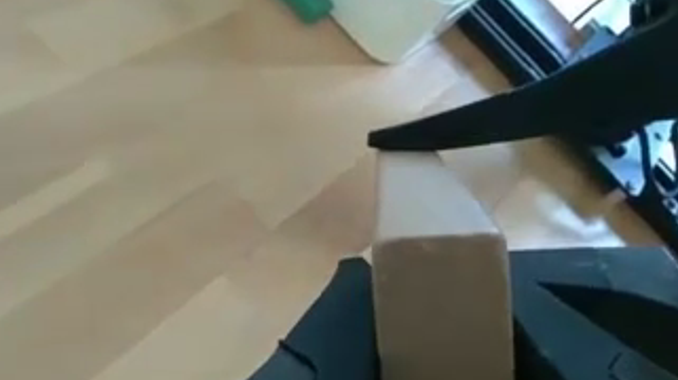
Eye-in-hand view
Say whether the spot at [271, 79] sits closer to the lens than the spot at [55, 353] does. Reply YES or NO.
NO

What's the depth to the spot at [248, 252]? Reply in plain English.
Around 40.5 cm.

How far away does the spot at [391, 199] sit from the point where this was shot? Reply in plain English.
I'd say 9.9 cm.

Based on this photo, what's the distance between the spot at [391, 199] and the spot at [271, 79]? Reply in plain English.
Just about 40.9 cm.

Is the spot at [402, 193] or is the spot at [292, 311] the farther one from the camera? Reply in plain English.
The spot at [292, 311] is the farther one.

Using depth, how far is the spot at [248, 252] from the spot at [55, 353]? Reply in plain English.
It comes to 12.0 cm.

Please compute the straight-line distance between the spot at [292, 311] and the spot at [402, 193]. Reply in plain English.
Around 30.5 cm, point to point.

